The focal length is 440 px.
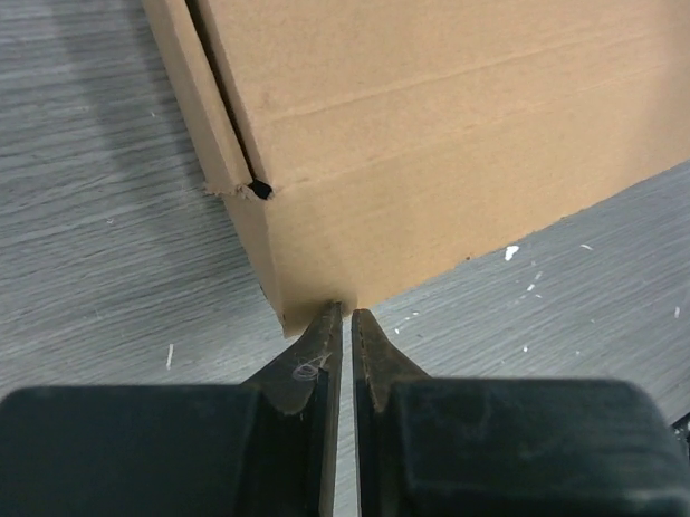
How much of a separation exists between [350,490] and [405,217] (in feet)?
0.523

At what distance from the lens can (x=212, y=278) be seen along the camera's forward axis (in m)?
0.180

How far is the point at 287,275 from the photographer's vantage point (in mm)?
128

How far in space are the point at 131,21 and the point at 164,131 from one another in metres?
0.038

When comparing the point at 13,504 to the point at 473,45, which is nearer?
the point at 13,504

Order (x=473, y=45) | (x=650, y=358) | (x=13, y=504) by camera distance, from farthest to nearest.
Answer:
(x=650, y=358) → (x=473, y=45) → (x=13, y=504)

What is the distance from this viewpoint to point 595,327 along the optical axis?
290 mm

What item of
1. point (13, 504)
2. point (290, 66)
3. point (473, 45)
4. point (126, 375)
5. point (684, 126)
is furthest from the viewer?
point (684, 126)

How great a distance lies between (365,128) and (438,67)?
1.30 inches

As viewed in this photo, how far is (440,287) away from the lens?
23.0 cm

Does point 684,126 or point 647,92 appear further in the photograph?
point 684,126

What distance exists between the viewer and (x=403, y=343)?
0.225m

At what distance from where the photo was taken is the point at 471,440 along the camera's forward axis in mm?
32

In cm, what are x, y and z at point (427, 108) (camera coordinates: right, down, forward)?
(2.5, -4.5, 13.3)

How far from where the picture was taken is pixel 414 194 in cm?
13.7

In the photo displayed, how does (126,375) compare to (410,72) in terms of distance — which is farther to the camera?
(126,375)

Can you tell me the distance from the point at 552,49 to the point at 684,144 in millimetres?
109

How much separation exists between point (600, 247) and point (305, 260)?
0.234 metres

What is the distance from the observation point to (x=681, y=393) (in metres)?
0.348

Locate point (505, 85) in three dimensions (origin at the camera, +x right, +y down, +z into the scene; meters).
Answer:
(0.054, -0.058, 0.146)

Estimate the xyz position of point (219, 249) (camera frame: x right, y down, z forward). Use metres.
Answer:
(-0.051, -0.004, 0.180)

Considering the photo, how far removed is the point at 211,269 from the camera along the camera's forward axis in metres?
0.179

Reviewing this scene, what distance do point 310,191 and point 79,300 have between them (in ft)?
0.340
